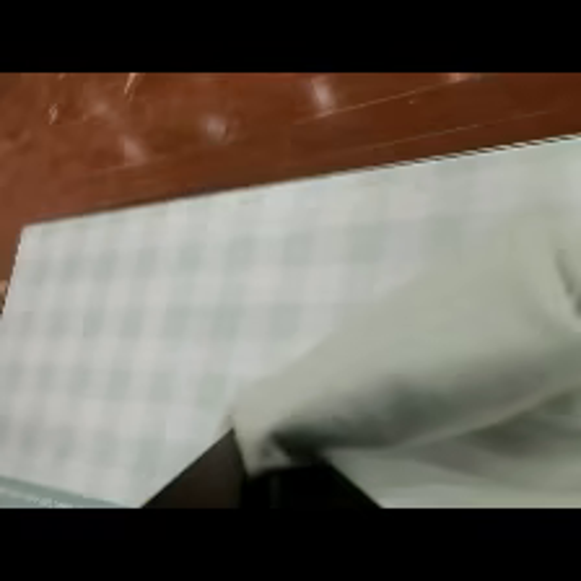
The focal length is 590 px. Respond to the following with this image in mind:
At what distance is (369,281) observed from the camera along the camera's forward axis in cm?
56.6

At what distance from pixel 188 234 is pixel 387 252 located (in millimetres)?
264

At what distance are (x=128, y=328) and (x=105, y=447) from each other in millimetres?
148

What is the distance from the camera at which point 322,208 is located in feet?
2.020

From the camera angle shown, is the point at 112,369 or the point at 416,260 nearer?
the point at 416,260

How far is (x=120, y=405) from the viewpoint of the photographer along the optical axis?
72.3cm

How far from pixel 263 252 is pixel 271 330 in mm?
89

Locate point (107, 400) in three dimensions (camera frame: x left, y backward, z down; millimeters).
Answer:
(179, -737, 97)

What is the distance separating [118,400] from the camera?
727 millimetres

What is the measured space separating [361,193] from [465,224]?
0.370 ft

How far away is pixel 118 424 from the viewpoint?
71.7cm

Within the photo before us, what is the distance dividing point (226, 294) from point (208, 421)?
0.464ft

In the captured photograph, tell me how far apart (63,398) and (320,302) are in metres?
0.388

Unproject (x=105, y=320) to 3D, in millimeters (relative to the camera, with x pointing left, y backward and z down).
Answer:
(191, -773, -3)

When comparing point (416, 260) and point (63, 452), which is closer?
point (416, 260)

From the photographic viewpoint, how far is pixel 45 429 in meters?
0.790

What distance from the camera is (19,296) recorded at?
0.899 meters

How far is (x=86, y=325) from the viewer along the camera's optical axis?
0.790 metres

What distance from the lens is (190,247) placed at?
0.713 m

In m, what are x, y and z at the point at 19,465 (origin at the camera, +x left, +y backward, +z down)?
(0.314, -0.804, 0.193)
